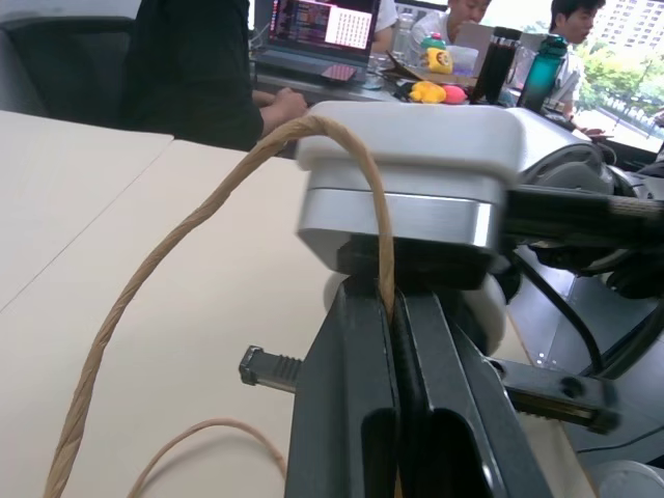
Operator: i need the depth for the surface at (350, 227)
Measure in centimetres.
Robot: 8.6 centimetres
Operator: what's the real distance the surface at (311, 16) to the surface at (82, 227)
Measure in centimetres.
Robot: 100.8 centimetres
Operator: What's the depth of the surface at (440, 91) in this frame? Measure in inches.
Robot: 42.5 inches
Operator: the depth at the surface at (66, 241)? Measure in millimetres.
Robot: 376 millimetres
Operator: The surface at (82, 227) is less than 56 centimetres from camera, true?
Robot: yes
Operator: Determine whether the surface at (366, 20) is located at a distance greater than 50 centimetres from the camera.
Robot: yes
